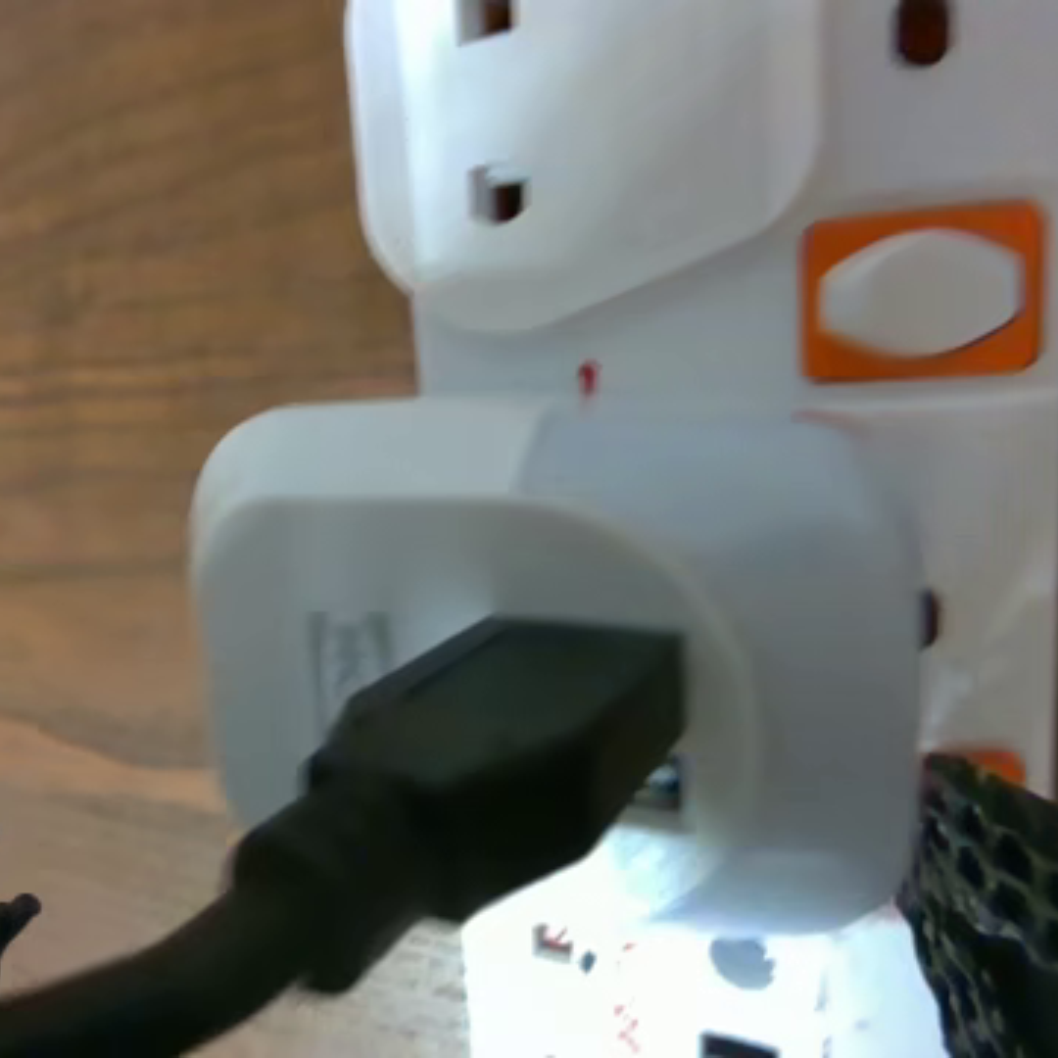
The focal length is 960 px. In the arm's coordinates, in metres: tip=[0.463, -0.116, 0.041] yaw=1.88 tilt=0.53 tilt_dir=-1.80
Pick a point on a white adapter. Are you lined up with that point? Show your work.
White adapter: pixel (404, 518)
Where the gripper would land: (562, 711)
Gap right in the image ≈ 0.005 m, after correcting for the viewing angle (in raw pixels, the point is left of the landing spot)
Gap up in the image ≈ 0.037 m
Image right, in the arm's axes = (cos(yaw), sin(yaw)) = (cos(1.88), sin(1.88)) = (-0.304, 0.953)
Image up, in the arm's axes = (-sin(yaw), cos(yaw)) = (-0.953, -0.304)
Move = gap right · image right + gap up · image up = 0.005 · (-0.304, 0.953) + 0.037 · (-0.953, -0.304) = (-0.037, -0.006) m
Target = tip + move = (0.463, -0.116) + (-0.037, -0.006) = (0.426, -0.122) m
Length of the move = √((-0.037)² + (-0.006)²) = 0.037 m
Lined up (within 0.02 m)? 0.037 ≥ 0.02, so no
